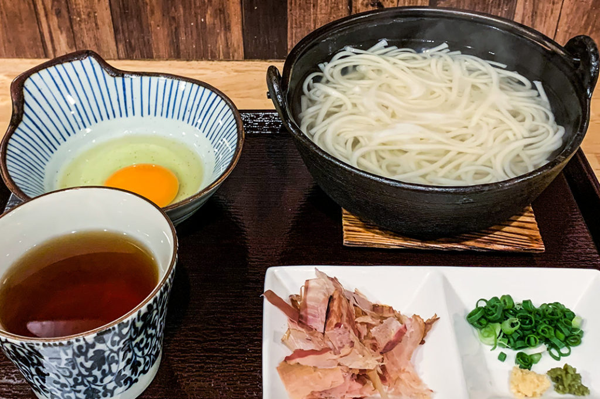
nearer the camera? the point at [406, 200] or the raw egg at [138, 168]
The point at [406, 200]

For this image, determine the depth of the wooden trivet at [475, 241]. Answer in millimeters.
485 mm

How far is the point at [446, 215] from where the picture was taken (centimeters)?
44.7 cm

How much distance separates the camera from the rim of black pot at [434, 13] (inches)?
21.0 in

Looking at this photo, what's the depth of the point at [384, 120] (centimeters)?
50.6 cm

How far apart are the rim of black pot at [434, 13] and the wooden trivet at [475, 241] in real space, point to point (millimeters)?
149 mm

